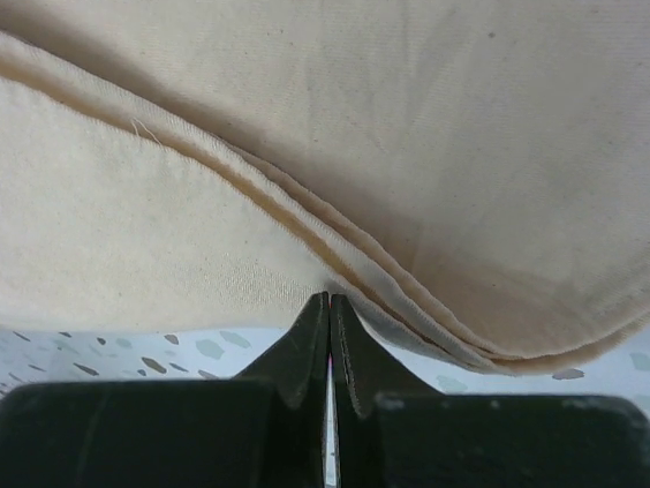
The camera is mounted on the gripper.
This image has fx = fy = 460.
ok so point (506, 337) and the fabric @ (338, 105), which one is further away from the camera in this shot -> point (506, 337)
